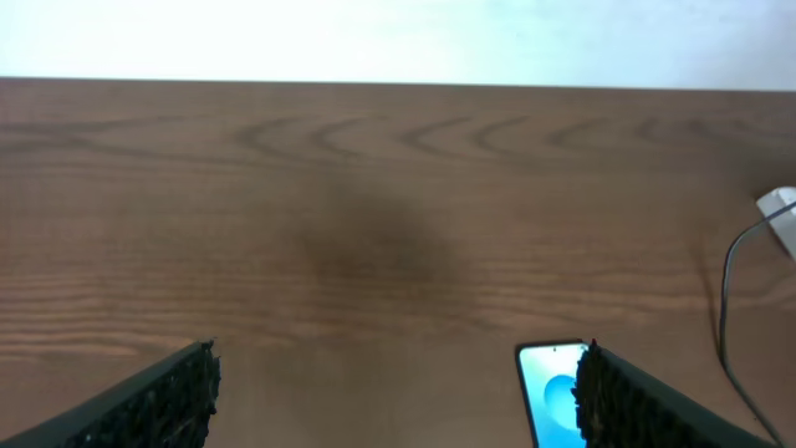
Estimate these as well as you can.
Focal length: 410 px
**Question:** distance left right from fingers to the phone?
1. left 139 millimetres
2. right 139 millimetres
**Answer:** 2. right 139 millimetres

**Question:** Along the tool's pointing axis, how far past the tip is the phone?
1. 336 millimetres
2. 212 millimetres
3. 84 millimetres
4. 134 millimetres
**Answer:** 2. 212 millimetres

